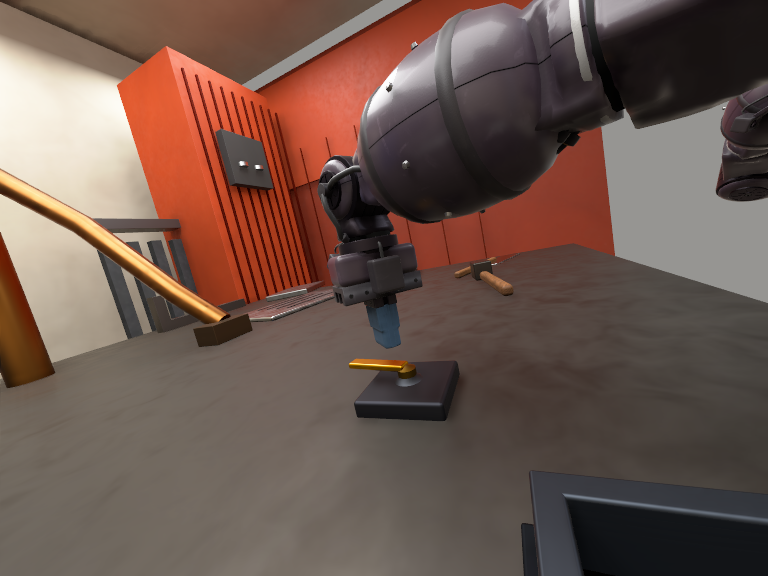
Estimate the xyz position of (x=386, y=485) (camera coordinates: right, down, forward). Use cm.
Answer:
(0.2, 14.8, 21.8)

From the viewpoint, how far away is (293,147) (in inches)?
104.67

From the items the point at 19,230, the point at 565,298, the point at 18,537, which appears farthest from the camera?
the point at 19,230

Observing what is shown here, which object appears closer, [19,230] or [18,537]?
[18,537]

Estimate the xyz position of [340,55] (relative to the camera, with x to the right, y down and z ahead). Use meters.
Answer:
(-0.348, -1.863, 2.330)

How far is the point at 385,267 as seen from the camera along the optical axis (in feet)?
0.980

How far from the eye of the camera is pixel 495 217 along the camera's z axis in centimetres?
217.5

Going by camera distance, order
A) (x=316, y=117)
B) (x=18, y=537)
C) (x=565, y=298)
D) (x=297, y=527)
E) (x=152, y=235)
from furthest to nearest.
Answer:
(x=316, y=117), (x=152, y=235), (x=565, y=298), (x=18, y=537), (x=297, y=527)

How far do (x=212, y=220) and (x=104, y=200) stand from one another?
2.871 feet

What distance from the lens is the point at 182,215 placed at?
1959mm

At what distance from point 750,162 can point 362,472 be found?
3.011 ft

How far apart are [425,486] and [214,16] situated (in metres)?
3.127

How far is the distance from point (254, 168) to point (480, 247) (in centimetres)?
178.0

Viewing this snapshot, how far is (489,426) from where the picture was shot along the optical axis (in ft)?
0.845

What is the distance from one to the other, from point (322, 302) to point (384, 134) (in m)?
1.099

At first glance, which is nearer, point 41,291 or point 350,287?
point 350,287

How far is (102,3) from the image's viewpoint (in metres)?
1.862

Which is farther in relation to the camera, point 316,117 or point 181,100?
point 316,117

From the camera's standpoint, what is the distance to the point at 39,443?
0.432 metres

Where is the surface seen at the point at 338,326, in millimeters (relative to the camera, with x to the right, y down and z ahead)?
(-118, 100, 757)

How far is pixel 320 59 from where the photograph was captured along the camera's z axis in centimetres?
239.7

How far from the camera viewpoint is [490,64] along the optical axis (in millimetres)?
154

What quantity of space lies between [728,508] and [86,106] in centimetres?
318.6
